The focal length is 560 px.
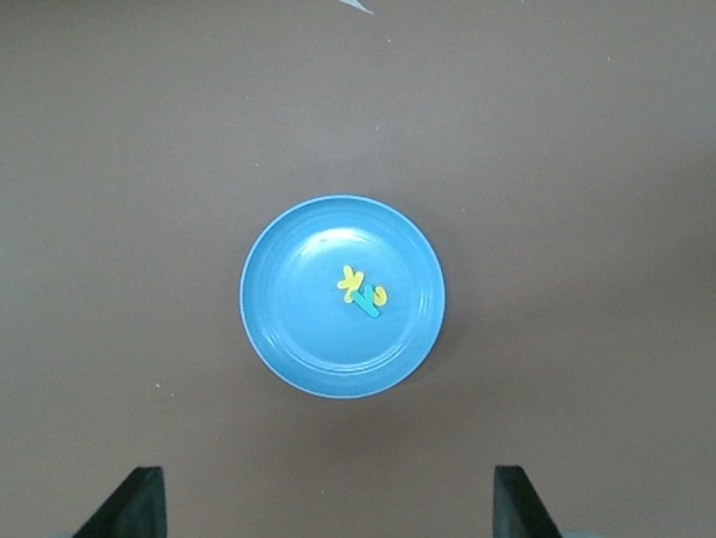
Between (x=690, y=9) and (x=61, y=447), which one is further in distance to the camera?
(x=61, y=447)

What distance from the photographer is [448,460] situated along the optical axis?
1.884 ft

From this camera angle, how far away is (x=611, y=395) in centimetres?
56.7

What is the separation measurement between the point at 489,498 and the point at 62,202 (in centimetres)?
52.9

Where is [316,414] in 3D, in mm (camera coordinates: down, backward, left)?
(149, -573, 43)

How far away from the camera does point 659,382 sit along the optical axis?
0.56 metres

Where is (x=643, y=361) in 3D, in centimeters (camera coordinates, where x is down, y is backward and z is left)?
(9.4, -56.4, -29.2)

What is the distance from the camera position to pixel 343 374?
0.56 meters

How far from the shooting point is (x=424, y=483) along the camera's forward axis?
57.6 centimetres

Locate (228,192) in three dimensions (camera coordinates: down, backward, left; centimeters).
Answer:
(-7.6, -55.8, 12.9)

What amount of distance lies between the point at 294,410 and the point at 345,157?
0.855 ft

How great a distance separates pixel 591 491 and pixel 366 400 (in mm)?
253

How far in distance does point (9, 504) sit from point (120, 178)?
0.36 m

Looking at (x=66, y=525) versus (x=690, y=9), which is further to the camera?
(x=66, y=525)

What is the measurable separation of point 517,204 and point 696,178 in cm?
18.1

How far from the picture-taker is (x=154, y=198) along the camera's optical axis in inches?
22.02

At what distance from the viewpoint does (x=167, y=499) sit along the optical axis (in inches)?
22.93

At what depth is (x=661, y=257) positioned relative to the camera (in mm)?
556

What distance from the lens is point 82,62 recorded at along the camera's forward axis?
0.55 m

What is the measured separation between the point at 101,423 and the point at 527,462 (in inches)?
17.41
